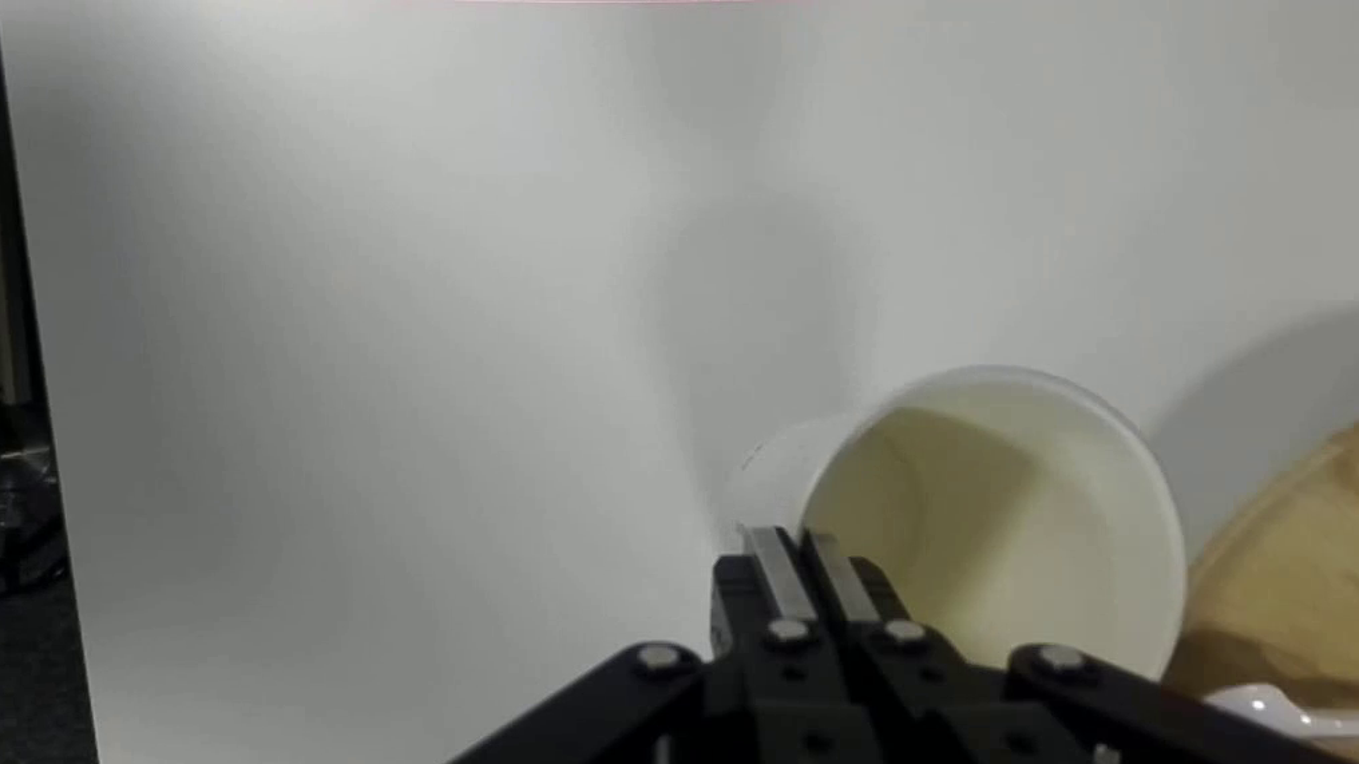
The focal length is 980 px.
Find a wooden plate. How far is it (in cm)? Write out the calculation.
Pixel: (1336, 577)
Endpoints: (1323, 447), (1323, 707)
Span in the image = 707 - 447 = 260 px
Physical span: about 10.3 cm
Distance from the camera = focal length * physical span / span in the image = 980 * 10.3 / 260 = 38.8 cm
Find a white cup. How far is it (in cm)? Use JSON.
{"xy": [985, 483], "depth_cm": 23.4}
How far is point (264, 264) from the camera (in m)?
0.365
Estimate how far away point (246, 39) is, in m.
0.352
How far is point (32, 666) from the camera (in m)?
1.238
